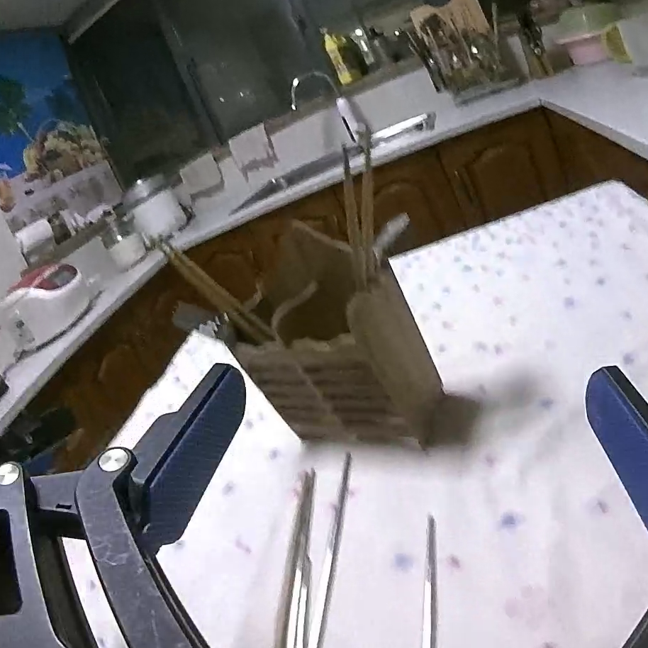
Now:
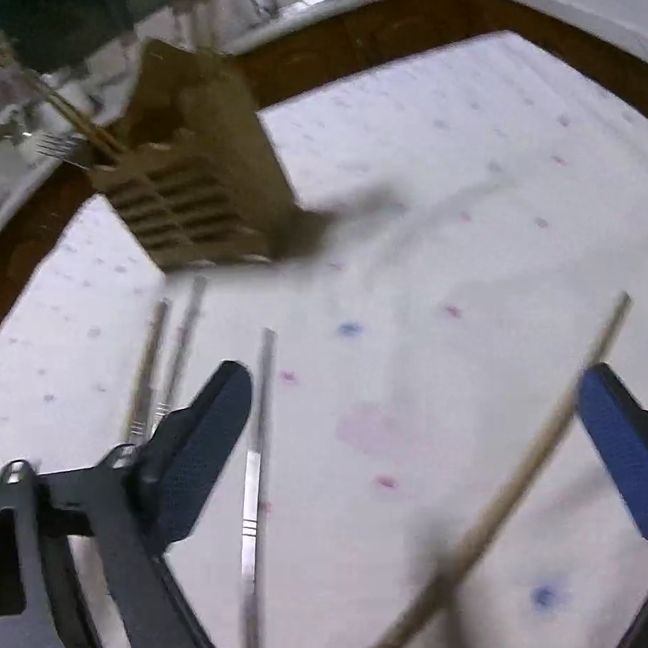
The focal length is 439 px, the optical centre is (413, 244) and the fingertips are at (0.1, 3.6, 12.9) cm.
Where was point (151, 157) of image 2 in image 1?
[307, 353]
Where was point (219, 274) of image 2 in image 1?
[366, 451]
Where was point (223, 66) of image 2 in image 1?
[375, 267]
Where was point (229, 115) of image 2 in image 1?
[386, 319]
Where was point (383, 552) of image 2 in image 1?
out of view
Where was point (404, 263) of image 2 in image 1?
[554, 460]
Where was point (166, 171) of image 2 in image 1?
[324, 367]
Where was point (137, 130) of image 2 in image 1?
[289, 321]
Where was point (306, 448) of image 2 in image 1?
[476, 623]
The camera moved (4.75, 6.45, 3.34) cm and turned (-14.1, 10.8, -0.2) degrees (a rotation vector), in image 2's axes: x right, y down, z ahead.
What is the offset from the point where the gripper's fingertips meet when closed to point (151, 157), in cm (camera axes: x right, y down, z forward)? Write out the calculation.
Same point in image 1: (307, 353)
Lens distortion: too large to triangulate
Estimated depth ~ 26.0 cm
Right of the camera ~ -18.1 cm
Down from the camera ~ -6.0 cm
Offset = (right, down, depth) - fingertips = (-18.1, -6.0, 26.0) - (0.1, 3.6, 12.9) = (-18.2, -9.6, 13.1) cm
Between the fingers? no
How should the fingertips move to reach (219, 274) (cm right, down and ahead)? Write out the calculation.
Same point in image 1: (366, 451)
Lens distortion: too large to triangulate
Estimated depth ~ 31.9 cm
Right of the camera ~ -15.2 cm
Down from the camera ~ 2.3 cm
Offset = (right, down, depth) - fingertips = (-15.2, 2.3, 31.9) - (0.1, 3.6, 12.9) = (-15.3, -1.3, 19.0) cm
Between the fingers? no
